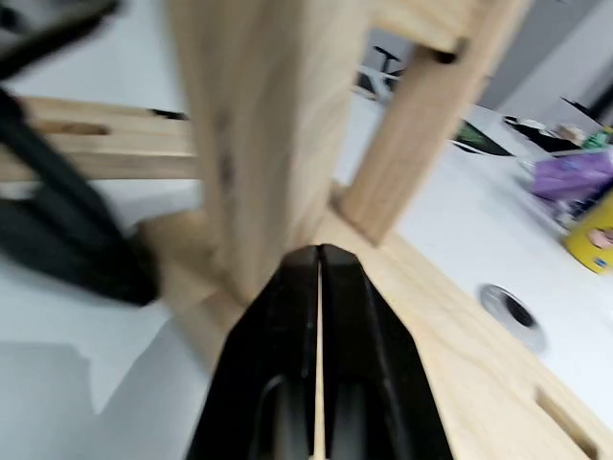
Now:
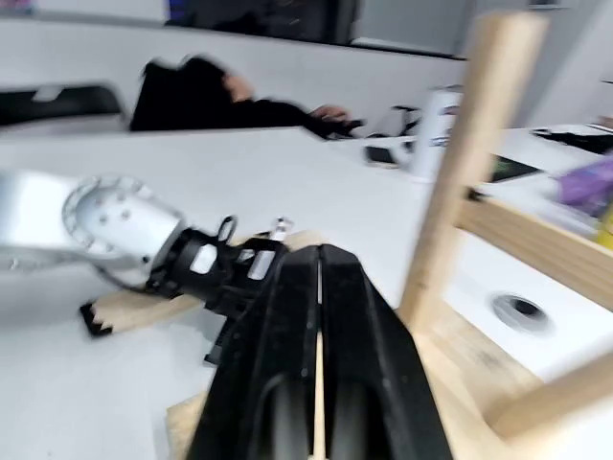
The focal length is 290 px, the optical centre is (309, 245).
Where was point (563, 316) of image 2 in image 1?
[553, 328]
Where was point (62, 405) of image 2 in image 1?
out of view
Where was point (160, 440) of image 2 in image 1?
out of view
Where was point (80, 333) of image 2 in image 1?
out of view
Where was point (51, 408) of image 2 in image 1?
out of view
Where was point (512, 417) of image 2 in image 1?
out of view
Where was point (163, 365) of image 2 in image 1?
out of view
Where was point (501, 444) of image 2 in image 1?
out of view
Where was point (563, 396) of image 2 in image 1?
out of view
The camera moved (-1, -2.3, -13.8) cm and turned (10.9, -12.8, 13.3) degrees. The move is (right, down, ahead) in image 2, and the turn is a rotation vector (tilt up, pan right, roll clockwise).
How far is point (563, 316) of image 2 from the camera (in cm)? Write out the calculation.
In image 1: (553, 328)
Lens distortion: small
With the camera's turn undone = (553, 328) rotated by (-10.9, 12.8, -13.3) degrees = (744, 334)
Parallax in x = 744 - 563 = 181 px
Pixels from centre = 744 - 309 = 435 px
Depth = (focal length * move right - pixels from centre * move ahead) / parallax = (290 * (-1) - 435 * (-13.8)) / 181 = (-290 - (-6003)) / 181 = 5713 / 181 = 31.6 cm
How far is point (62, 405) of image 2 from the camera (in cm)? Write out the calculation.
In image 1: out of view, so can't triangulate
Depth by eye ~ 19.7 cm
